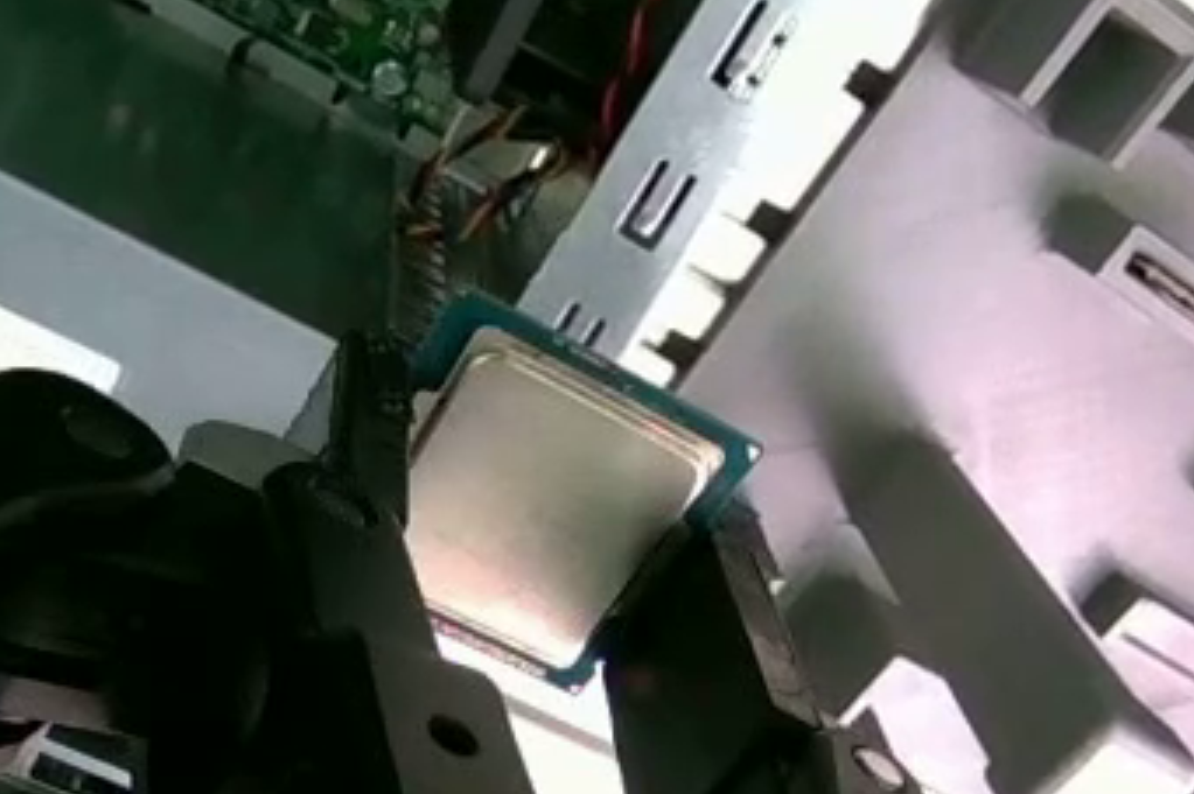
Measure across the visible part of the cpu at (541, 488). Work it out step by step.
Physical span ≈ 3.4 cm
Edges: (462, 632), (607, 369)
Span in pixels = sqrt((607 - 462)^2 + (632 - 369)^2) = 300 px
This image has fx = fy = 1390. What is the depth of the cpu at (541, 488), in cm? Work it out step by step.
Depth = focal length * physical span / span in pixels = 1390 * 3.4 / 300 = 15.8 cm
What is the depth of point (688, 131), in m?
0.175
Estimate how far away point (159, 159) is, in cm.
23.5
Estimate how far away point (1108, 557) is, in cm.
39.7
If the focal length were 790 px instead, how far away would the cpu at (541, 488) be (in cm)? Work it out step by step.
Depth = focal length * physical span / span in pixels = 790 * 3.4 / 300 = 9.0 cm
